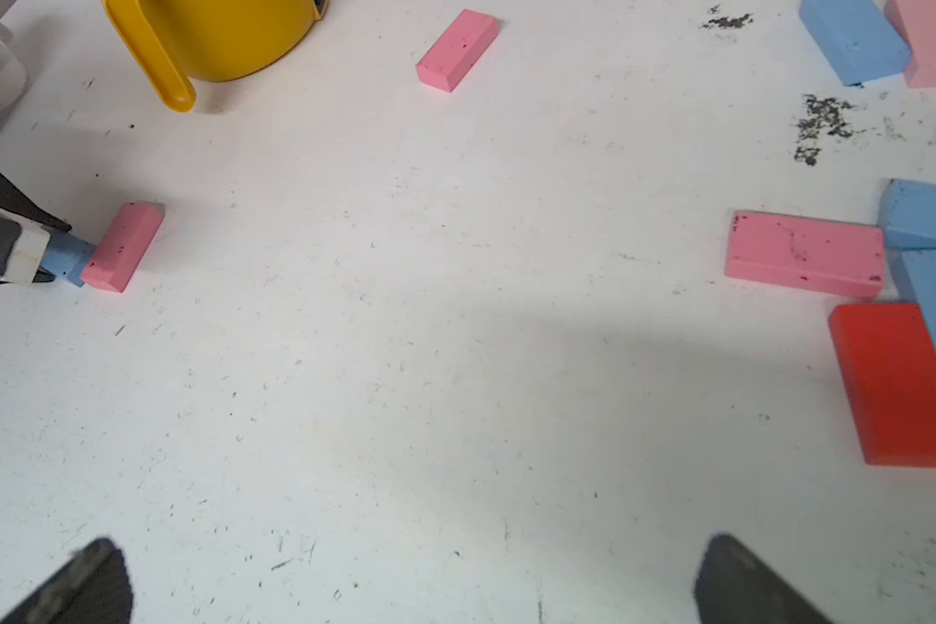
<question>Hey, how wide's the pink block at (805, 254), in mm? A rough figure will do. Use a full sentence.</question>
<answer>Side to side, the width of the pink block at (805, 254) is about 32 millimetres.</answer>
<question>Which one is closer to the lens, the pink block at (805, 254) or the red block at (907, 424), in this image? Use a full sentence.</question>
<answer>Of the pink block at (805, 254) and the red block at (907, 424), the shallower in depth is the red block.</answer>
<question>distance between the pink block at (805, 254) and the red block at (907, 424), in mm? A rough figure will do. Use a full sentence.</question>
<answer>A straight line from the pink block at (805, 254) to the red block at (907, 424) would be 75 millimetres long.</answer>
